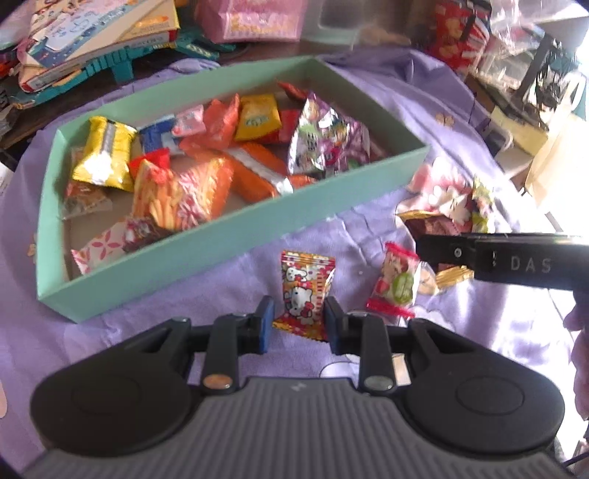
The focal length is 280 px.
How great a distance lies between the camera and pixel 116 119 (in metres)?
0.275

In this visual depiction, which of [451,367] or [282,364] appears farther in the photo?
[282,364]

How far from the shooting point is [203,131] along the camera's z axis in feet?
0.928

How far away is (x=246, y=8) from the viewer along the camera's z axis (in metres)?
0.381

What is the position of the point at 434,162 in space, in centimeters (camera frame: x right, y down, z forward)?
(18.8, -10.2, 33.3)

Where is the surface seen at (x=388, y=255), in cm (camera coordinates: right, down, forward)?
(8.0, 1.6, 23.0)

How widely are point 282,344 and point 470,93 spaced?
59.9cm

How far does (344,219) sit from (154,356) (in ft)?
0.726

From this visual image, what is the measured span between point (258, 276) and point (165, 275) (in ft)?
0.249

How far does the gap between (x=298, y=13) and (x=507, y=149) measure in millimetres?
578

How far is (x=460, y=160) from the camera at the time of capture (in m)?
0.355

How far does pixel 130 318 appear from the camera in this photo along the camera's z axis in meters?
0.185

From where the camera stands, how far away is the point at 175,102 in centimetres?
31.0

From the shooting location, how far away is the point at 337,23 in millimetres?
495

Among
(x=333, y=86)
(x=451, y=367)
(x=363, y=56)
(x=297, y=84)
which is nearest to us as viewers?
(x=451, y=367)

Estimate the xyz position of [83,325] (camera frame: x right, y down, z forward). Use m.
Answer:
(-0.181, 0.075, 0.171)

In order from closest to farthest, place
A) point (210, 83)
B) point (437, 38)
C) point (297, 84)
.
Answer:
point (210, 83)
point (297, 84)
point (437, 38)

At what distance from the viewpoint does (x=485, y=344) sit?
7.78 inches

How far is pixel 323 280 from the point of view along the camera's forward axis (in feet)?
0.529

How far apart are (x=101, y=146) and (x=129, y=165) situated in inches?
1.62

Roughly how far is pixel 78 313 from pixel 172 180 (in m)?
0.137

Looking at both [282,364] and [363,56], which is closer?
[282,364]

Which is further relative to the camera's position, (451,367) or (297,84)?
(297,84)
